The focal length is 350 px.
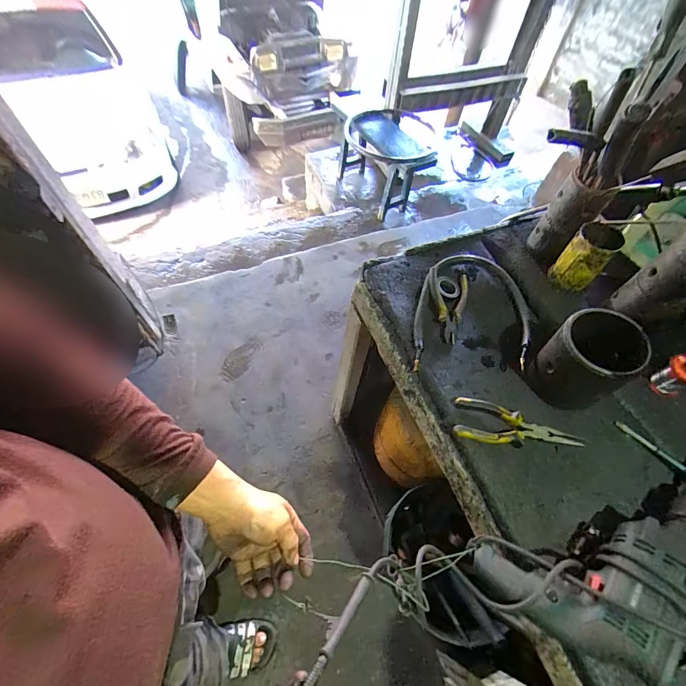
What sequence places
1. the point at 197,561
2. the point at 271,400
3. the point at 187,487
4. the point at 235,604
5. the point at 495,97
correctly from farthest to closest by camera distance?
the point at 495,97 → the point at 271,400 → the point at 235,604 → the point at 197,561 → the point at 187,487

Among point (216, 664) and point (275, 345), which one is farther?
point (275, 345)

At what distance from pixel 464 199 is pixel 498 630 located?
6.570 ft

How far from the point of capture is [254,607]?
1.006 metres

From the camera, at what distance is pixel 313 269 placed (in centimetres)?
161.7

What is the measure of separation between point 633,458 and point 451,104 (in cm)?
233.0

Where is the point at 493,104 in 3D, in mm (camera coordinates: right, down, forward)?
(988, -1567, 2289)

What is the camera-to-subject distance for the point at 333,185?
2.142m

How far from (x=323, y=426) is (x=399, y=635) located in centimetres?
63.8

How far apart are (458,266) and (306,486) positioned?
889 mm

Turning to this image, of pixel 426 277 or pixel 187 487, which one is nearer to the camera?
pixel 187 487

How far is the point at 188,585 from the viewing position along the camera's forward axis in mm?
438

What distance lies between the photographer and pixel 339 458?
1.193 metres

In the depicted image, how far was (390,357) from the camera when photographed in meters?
0.649

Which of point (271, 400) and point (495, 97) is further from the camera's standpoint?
point (495, 97)

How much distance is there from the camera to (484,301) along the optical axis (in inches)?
26.19

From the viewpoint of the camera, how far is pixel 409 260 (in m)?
0.703

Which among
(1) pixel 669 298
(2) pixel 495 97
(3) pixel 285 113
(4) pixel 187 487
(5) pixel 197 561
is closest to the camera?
(4) pixel 187 487

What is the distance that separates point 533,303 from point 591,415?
0.244 metres

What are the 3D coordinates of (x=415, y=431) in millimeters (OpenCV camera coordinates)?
(174, 212, 837)

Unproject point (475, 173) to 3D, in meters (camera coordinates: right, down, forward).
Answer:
(0.863, -1.105, 2.271)

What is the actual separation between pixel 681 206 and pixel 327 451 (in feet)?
3.570

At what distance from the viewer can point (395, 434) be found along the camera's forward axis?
0.891 m
